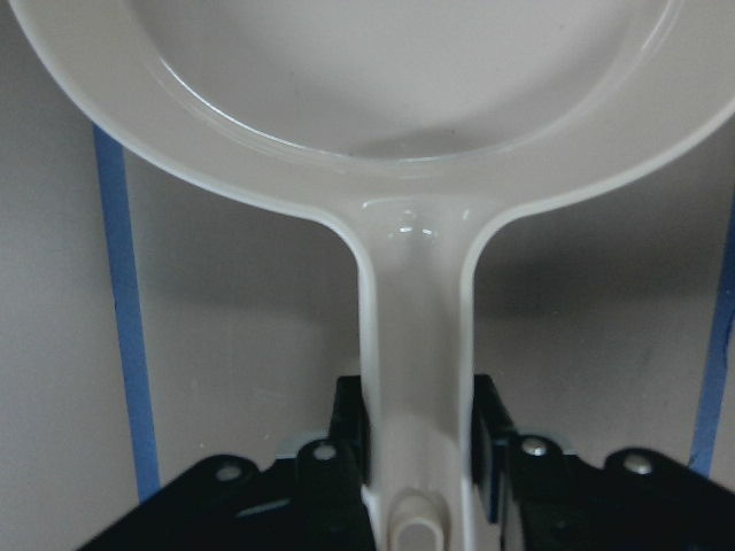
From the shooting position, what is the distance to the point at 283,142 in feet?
0.63

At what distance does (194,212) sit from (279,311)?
0.05 meters

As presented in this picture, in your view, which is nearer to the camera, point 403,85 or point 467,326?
point 467,326

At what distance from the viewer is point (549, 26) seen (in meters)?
0.18

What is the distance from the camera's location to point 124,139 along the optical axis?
0.449 feet

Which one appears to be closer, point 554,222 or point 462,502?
point 462,502

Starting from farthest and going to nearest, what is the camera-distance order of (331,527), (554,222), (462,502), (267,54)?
(554,222) → (267,54) → (462,502) → (331,527)

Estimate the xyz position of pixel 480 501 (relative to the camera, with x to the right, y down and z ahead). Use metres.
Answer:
(0.027, 0.059, 0.139)

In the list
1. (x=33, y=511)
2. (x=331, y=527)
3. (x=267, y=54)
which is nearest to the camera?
(x=331, y=527)

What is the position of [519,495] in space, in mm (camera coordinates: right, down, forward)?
(26, 40, 96)

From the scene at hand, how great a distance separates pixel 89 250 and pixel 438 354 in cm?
14.4

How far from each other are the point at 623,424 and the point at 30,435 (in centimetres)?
25.1

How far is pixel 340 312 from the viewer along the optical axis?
8.45 inches

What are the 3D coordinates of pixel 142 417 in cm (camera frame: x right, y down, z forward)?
(-9.8, 6.0, 22.4)

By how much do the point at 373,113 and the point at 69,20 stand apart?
0.312 ft

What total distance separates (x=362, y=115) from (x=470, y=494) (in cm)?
12.8

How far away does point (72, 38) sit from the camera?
147mm

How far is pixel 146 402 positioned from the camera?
22.2 cm

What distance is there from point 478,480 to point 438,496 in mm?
17

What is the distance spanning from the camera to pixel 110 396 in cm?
22.1

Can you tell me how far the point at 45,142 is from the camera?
197mm

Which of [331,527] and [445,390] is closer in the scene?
[331,527]

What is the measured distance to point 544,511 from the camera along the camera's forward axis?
0.09 metres
